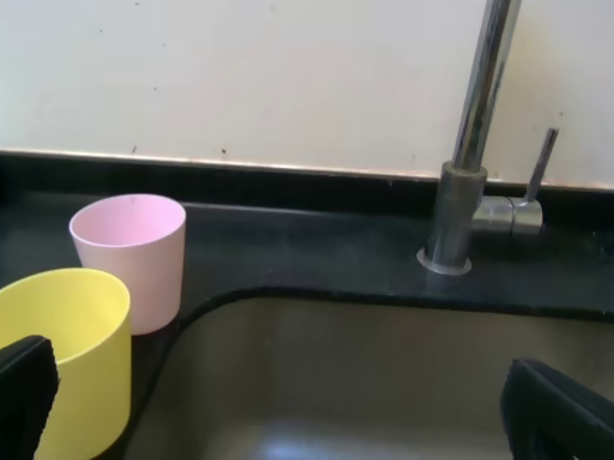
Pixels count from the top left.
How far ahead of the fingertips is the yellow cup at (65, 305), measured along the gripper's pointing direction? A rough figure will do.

About 13 centimeters

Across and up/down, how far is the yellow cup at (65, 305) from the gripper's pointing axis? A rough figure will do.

Left 12 centimeters / down 10 centimeters

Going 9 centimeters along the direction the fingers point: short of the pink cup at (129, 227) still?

Yep

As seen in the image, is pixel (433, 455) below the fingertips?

Yep

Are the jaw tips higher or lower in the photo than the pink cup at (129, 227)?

Lower

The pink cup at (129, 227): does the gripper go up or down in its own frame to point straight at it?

Down

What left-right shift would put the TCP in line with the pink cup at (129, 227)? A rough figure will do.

Left 12 centimeters

